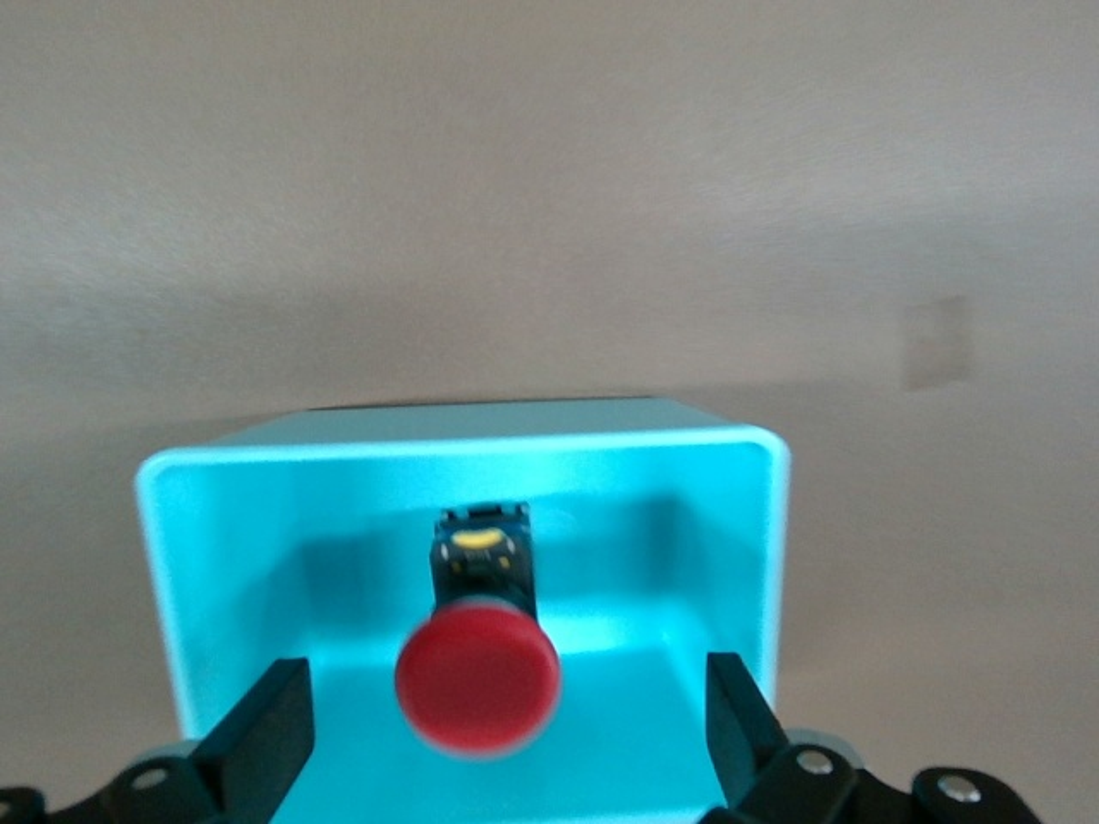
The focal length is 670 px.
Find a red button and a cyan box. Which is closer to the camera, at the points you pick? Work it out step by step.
Red button: at (478, 670), depth ~ 14.9 cm
Cyan box: at (287, 527), depth ~ 21.2 cm
Compare the depths: 14.9 < 21.2
Answer: red button
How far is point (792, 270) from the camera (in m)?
0.212
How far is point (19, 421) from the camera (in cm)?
20.5
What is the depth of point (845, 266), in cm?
21.4
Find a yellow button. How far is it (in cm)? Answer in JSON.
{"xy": [471, 539], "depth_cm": 17.4}
